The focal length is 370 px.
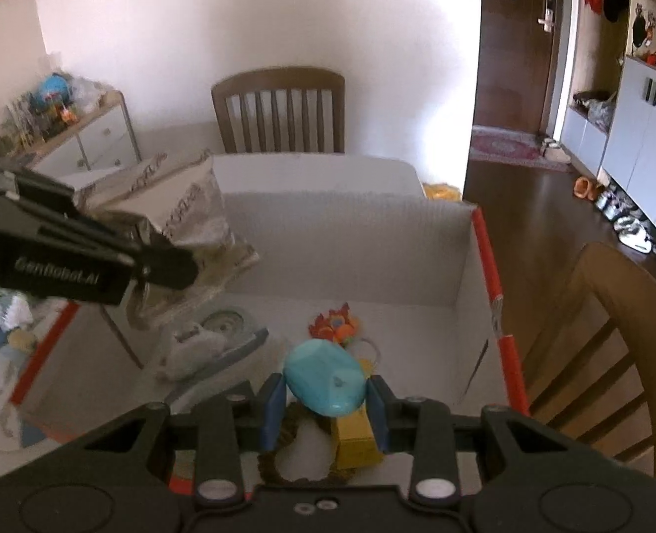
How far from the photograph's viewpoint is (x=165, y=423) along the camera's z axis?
7.9 centimetres

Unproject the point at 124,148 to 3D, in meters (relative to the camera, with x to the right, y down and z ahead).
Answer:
(-0.792, -0.480, 1.248)

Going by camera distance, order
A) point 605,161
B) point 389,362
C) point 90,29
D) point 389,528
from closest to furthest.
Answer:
point 389,528, point 389,362, point 90,29, point 605,161

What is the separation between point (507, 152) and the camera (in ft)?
7.73

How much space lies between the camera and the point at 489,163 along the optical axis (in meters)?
2.27

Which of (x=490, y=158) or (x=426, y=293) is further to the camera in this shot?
(x=490, y=158)

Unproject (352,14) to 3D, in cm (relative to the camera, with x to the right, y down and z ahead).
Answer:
(7.6, -81.3, 98.5)

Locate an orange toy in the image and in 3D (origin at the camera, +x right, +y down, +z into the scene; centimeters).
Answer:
[336, 326], at (0.7, 4.9, 30.2)

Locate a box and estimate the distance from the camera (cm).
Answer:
[415,330], 31.3 cm

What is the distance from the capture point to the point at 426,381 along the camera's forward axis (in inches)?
10.77

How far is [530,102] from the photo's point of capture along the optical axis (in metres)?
2.45

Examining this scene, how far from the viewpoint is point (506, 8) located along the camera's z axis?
78.20 inches

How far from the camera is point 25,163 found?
0.78 m

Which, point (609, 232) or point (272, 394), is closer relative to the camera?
point (272, 394)

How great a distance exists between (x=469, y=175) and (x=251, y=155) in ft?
6.10

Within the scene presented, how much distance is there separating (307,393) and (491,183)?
7.317 ft

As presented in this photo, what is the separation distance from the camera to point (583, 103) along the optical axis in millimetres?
2049

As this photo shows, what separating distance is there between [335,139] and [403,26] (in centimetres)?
46.0

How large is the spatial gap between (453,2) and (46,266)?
4.180 ft
